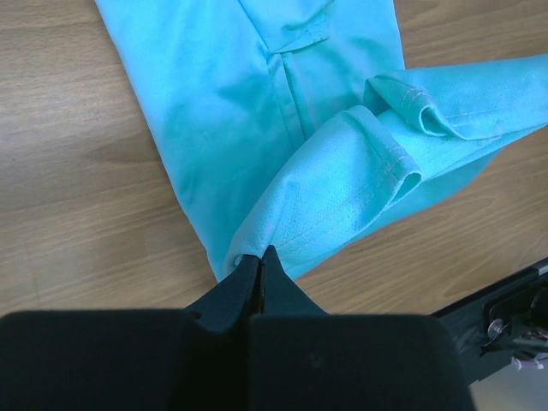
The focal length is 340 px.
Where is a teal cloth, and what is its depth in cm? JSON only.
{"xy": [341, 122], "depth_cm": 16.5}
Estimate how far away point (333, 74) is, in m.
0.27
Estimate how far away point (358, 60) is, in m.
0.27
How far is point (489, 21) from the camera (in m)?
0.33
